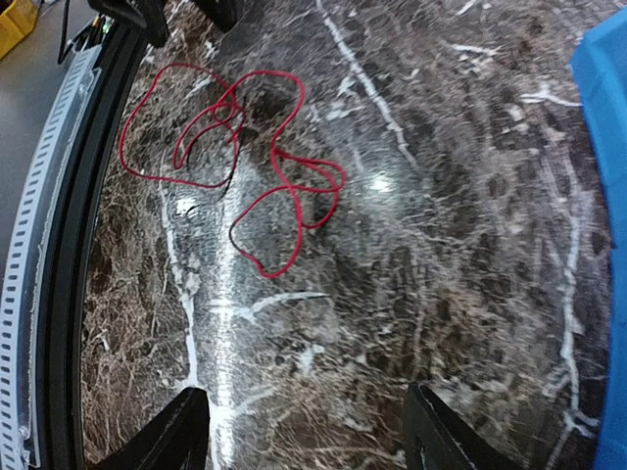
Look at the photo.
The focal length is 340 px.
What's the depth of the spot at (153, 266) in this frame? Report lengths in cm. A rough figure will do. Looks like 21 cm.
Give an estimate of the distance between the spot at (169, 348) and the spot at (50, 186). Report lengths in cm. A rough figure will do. About 21 cm apart.
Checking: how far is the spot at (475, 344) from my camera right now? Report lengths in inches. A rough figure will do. Looks like 6 in.
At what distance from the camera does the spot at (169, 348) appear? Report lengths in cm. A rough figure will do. Roughly 19 cm from the viewpoint.
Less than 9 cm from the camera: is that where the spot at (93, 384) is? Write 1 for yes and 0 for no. 0
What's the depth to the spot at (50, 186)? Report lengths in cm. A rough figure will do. The spot at (50, 186) sits about 26 cm away.
